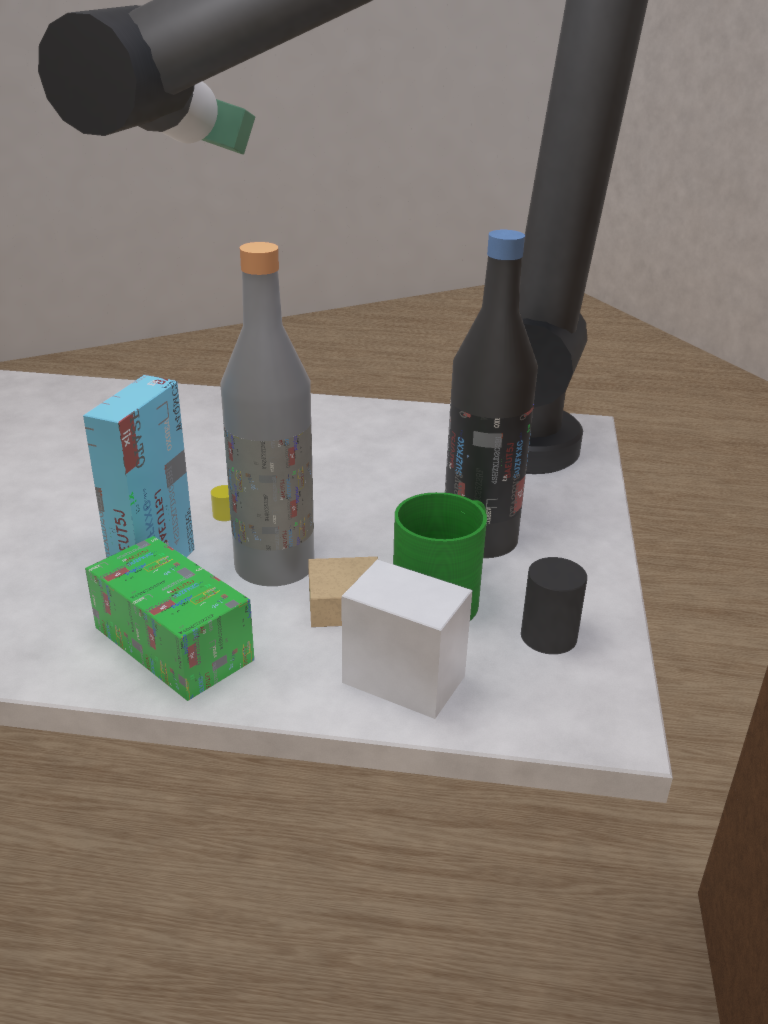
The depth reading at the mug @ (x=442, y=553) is 0.77 metres.
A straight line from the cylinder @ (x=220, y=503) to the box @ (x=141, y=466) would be 0.16 metres long.
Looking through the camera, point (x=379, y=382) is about 3.45 metres away.
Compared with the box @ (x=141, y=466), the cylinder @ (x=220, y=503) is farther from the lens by 0.15 metres.
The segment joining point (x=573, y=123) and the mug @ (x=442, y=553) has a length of 0.43 metres.
